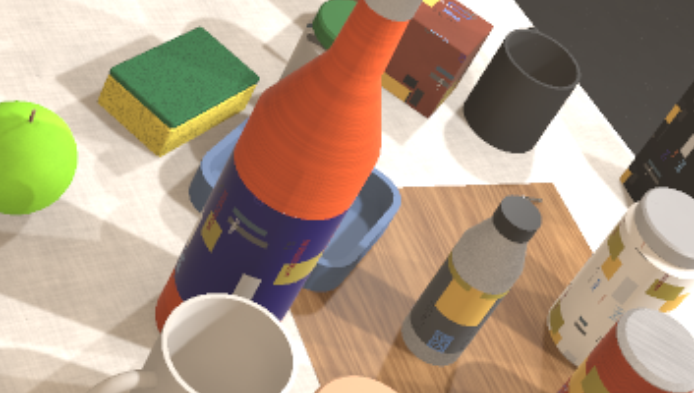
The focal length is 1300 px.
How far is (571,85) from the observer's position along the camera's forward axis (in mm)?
1075

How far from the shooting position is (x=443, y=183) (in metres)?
1.053

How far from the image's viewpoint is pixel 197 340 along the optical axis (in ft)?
2.549

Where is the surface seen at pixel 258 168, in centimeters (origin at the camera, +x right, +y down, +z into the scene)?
(-4.9, -1.6, 73.5)

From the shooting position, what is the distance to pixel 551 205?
108.8cm

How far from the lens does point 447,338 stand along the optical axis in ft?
2.948

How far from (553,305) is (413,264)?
0.112 meters

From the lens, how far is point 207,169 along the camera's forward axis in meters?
0.920

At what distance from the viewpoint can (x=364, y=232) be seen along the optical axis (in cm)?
97.5

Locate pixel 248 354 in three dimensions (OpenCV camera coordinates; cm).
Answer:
(-5.6, 9.1, 77.7)

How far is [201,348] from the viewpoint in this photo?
784 millimetres

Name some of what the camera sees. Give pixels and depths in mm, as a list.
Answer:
- bottle (299, 160): 718 mm
- jar (636, 270): 898 mm
- sponge (177, 91): 949 mm
